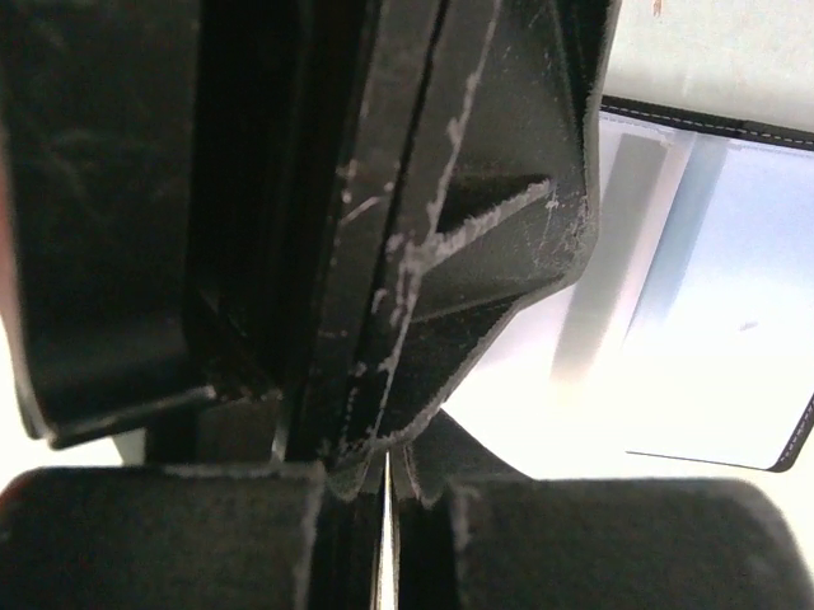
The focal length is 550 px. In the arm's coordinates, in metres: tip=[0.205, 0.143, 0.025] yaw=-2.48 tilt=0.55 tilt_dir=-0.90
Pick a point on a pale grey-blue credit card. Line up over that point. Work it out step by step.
Pale grey-blue credit card: at (779, 318)
Spot straight below the gripper: (388, 338)
Error right in the picture ≈ 0.122 m
Error up in the picture ≈ 0.007 m
Picture right, in the arm's axes = (cos(yaw), sin(yaw)) = (cos(-2.48), sin(-2.48)) = (-0.789, -0.614)
Picture up, in the arm's axes = (-sin(yaw), cos(yaw)) = (0.614, -0.789)
Move = error right × picture right + error up × picture up = 0.122 × (-0.789, -0.614) + 0.007 × (0.614, -0.789) = (-0.092, -0.080) m
Goal = tip + move = (0.205, 0.143) + (-0.092, -0.080) = (0.113, 0.063) m
Distance to move = √((-0.092)² + (-0.080)²) = 0.122 m
Lined up before the move (within 0.02 m)? 0.122 ≥ 0.02, so no
